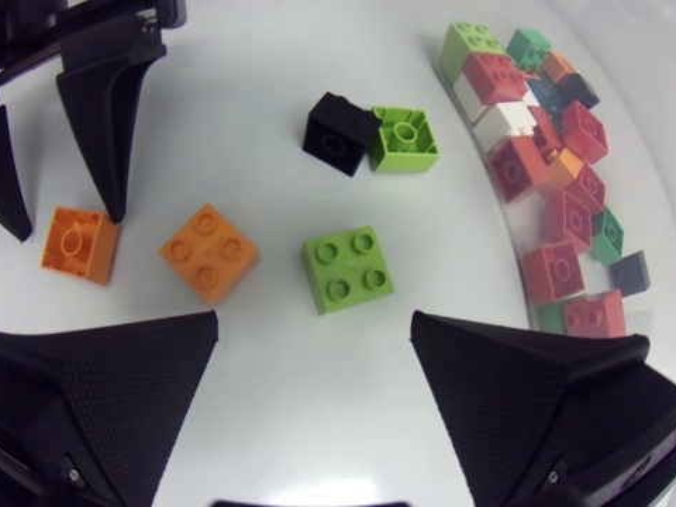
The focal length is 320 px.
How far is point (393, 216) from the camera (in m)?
0.17
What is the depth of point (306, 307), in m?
0.14
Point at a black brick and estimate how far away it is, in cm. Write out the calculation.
Location: (337, 134)
Opposite edges: (309, 116), (368, 148)
Apparent size = √((368 - 309)² + (148 - 116)²) = 67 px
Actual size ≈ 3.1 cm
Distance = focal length · actual size / apparent size = 320 · 3.1 / 67 = 14.8 cm
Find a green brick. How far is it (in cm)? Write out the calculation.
Location: (348, 268)
Opposite edges: (309, 279), (381, 257)
Apparent size = √((381 - 309)² + (279 - 257)²) = 75 px
Actual size ≈ 3.2 cm
Distance = focal length · actual size / apparent size = 320 · 3.2 / 75 = 13.7 cm
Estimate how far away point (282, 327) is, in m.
0.14
